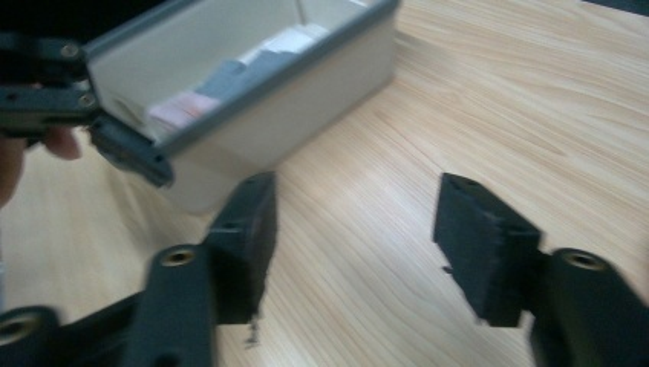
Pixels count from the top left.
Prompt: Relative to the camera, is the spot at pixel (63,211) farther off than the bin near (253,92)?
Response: Yes.

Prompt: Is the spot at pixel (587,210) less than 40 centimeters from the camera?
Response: Yes.

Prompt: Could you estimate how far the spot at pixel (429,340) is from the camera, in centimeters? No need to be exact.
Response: Roughly 20 centimeters.

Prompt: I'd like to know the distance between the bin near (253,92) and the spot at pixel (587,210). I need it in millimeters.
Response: Roughly 237 millimeters.

